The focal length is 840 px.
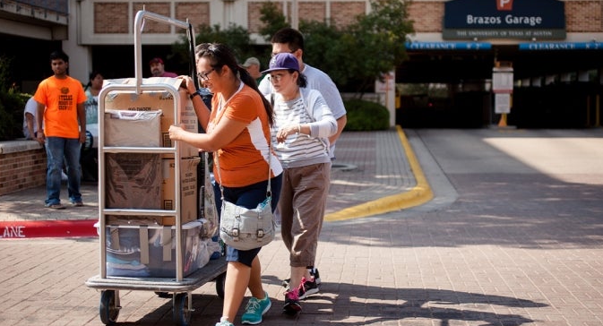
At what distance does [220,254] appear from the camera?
6.24 m

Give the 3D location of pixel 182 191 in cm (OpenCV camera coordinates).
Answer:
(-77, 18, 543)

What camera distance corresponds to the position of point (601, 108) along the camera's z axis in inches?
1395

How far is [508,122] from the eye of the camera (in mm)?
40646

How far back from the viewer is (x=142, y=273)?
17.9 feet

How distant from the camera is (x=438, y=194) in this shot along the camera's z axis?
1343 centimetres

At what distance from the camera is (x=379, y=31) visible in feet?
80.9

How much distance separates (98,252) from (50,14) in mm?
23298

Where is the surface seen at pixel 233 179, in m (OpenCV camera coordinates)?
(-0.42, 0.10, 5.19)

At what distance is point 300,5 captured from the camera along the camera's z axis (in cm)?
3236

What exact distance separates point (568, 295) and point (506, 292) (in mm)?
458

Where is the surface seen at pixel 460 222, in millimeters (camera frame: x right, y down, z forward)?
(1984, 741, 10470)

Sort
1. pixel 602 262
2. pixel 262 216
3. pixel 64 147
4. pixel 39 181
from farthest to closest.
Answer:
1. pixel 39 181
2. pixel 64 147
3. pixel 602 262
4. pixel 262 216

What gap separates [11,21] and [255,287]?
2416 centimetres

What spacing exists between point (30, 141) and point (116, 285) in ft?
26.8

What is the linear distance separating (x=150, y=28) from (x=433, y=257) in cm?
2575

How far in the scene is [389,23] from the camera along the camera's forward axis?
24.2 meters

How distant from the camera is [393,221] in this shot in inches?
418

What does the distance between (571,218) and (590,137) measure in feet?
56.6

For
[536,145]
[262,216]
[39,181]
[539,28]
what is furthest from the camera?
[539,28]

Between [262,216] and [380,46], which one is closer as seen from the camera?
[262,216]

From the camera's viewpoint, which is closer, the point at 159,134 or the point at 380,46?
the point at 159,134

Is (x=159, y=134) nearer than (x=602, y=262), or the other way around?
(x=159, y=134)
